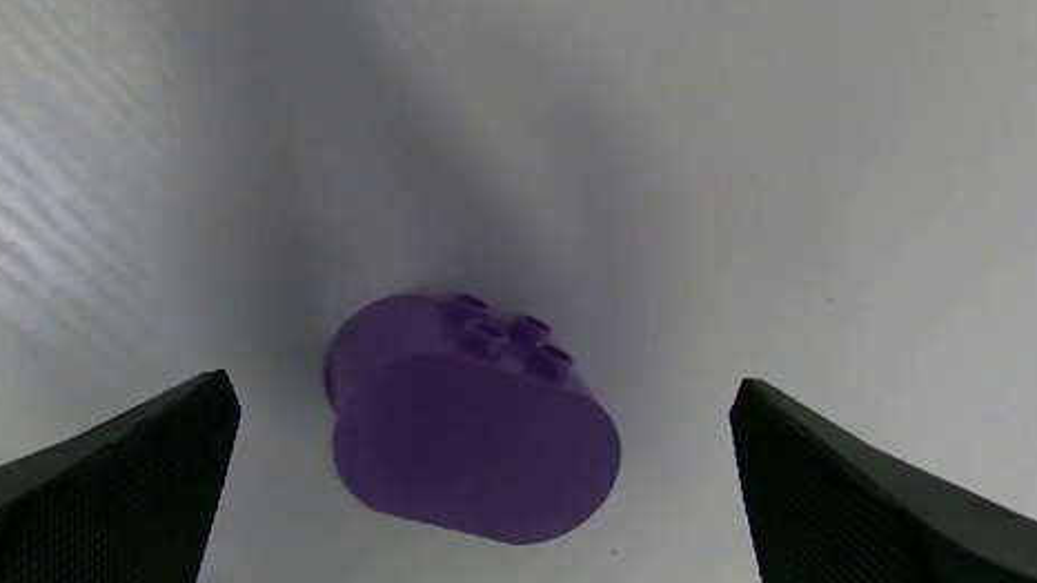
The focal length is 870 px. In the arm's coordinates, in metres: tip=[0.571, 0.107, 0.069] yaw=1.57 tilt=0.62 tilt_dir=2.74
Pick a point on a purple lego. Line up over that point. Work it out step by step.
Purple lego: pixel (470, 430)
Going straight down, the gripper lands at: (443, 318)
Gap right in the picture ~ 0.003 m
Gap up in the picture ~ -0.021 m
Picture right, in the arm's axes = (cos(yaw), sin(yaw)) = (cos(1.57), sin(1.57)) = (0.001, 1.000)
Picture up, in the arm's axes = (-sin(yaw), cos(yaw)) = (-1.000, 0.001)
Move = gap right * picture right + gap up * picture up = 0.003 * (0.001, 1.000) + (-0.021) * (-1.000, 0.001) = (0.021, 0.003) m
New position = tip + move = (0.571, 0.107) + (0.021, 0.003) = (0.592, 0.110) m
Length of the move = sqrt(0.021**2 + 0.003**2) = 0.021 m
Lined up to begin with (within 0.02 m)? 0.021 >= 0.02, so no
